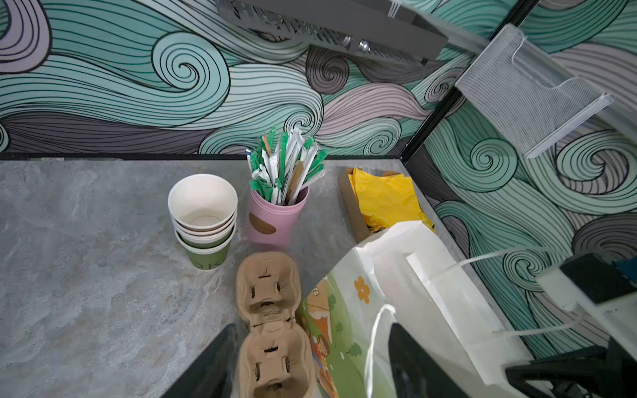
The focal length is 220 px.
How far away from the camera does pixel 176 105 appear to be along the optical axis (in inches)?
19.32

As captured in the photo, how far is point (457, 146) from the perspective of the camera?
29.23 inches

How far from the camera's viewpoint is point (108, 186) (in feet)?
1.48

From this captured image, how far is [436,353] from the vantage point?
269mm

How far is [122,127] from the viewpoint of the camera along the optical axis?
48.2 cm

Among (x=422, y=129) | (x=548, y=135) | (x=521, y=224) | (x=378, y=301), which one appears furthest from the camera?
(x=422, y=129)

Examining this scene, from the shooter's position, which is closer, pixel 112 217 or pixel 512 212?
pixel 112 217

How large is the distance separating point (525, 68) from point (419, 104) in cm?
26.3

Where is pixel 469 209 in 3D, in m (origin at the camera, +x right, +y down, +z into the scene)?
(0.509, 0.013, 0.728)

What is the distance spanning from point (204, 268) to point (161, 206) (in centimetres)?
17.1

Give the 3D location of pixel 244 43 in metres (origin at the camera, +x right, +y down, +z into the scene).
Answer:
(-0.139, -0.302, 0.446)

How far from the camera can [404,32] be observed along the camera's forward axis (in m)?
0.36

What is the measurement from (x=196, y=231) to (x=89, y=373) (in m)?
0.24

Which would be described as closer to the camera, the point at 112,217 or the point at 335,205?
the point at 112,217

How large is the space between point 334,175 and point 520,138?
46.2cm

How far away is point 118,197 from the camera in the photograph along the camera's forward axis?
446mm

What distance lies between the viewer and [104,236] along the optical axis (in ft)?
1.31
